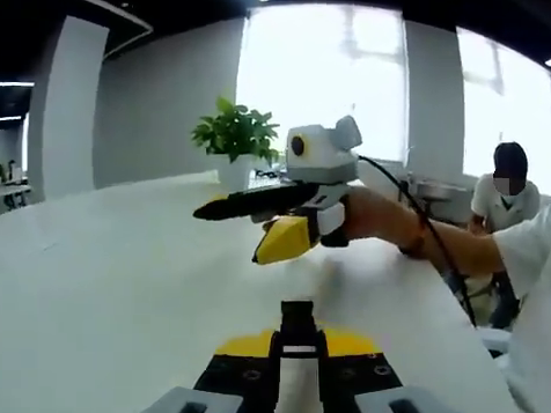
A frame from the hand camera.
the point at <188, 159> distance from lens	274.5 cm
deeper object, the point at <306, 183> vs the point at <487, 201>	The point at <487, 201>
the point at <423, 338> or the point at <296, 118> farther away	The point at <296, 118>
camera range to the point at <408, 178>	207.0 cm
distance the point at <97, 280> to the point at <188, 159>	275.0 cm
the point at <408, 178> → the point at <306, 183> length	218.1 cm
